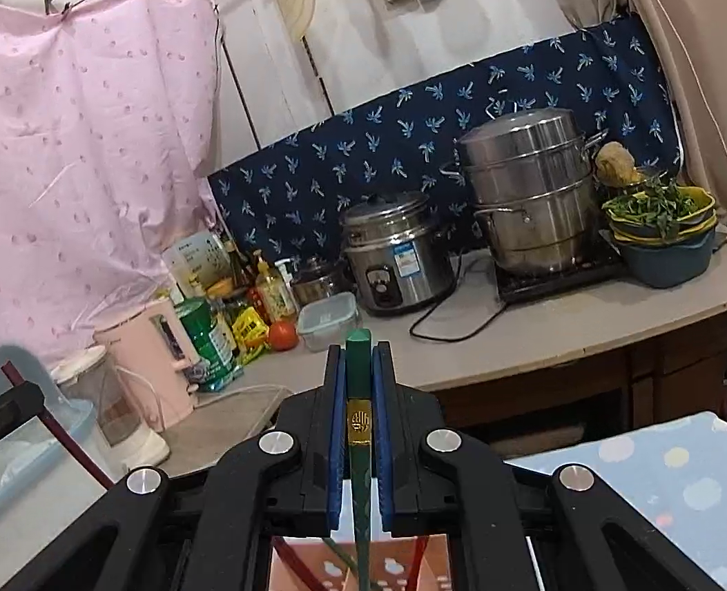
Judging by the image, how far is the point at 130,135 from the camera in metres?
1.015

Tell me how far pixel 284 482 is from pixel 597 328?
734mm

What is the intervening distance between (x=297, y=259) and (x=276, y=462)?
136.1 centimetres

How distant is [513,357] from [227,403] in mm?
562

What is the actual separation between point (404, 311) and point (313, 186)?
50.3 centimetres

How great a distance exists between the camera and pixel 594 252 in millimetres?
822

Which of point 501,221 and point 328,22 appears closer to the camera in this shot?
point 501,221

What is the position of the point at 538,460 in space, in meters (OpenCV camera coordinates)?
(0.227, 0.220, 0.501)

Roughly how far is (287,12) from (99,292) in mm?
893

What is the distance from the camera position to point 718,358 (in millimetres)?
693

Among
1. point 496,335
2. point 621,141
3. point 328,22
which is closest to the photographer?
point 496,335

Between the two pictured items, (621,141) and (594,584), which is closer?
(594,584)

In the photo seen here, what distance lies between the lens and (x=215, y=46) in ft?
4.004

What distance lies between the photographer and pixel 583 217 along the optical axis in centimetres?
79.3

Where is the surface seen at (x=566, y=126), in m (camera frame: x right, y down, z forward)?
(0.405, -0.327, 0.732)

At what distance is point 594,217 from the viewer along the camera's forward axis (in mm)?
807

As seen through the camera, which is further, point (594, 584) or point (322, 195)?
point (322, 195)

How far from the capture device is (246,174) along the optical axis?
1.302 m

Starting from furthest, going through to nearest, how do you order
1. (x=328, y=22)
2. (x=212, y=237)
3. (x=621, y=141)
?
(x=212, y=237), (x=328, y=22), (x=621, y=141)

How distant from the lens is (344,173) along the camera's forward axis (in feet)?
4.013

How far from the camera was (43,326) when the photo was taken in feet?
2.317

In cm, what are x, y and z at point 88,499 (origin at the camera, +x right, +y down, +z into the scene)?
(-38.2, 29.8, 46.0)

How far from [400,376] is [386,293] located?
26.8 cm
